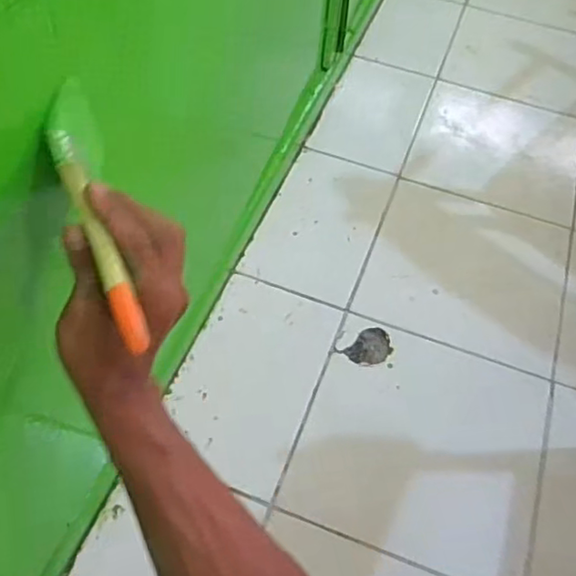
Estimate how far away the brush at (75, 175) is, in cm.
39.1
